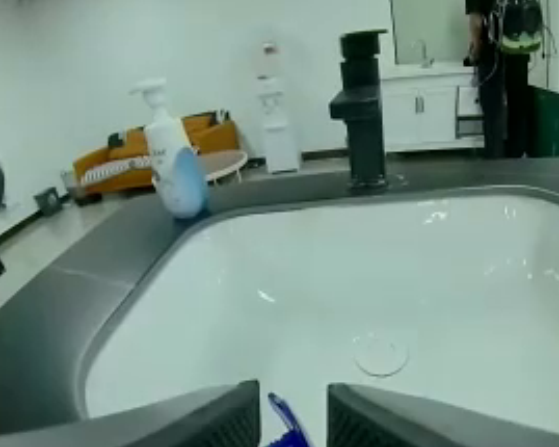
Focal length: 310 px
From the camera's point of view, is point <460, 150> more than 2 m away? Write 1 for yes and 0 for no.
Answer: 1
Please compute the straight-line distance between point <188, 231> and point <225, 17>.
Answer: 3.02 m
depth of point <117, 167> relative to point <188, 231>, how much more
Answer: 2.64 m
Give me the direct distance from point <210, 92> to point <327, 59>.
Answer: 1.19 m
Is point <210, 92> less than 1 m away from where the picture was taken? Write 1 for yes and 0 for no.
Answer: 0
